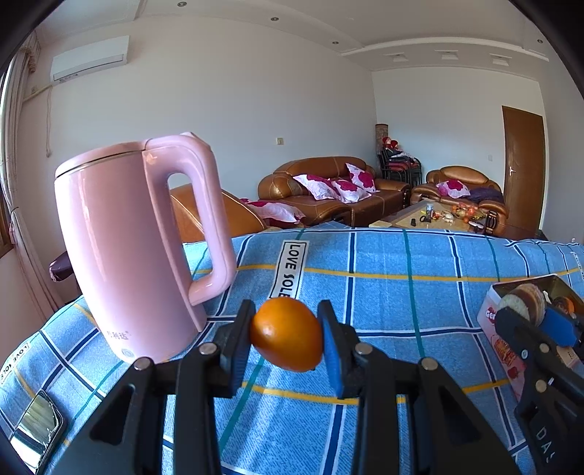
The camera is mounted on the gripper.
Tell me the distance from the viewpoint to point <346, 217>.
Approximately 202.8 cm.
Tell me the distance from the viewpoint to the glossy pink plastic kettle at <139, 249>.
Approximately 16.5 cm.
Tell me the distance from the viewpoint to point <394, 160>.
Approximately 331.3 cm.
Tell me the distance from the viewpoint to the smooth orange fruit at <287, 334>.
Approximately 9.4 cm.
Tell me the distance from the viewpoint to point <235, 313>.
Approximately 25.4 cm.
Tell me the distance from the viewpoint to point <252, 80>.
Approximately 201.6 cm.
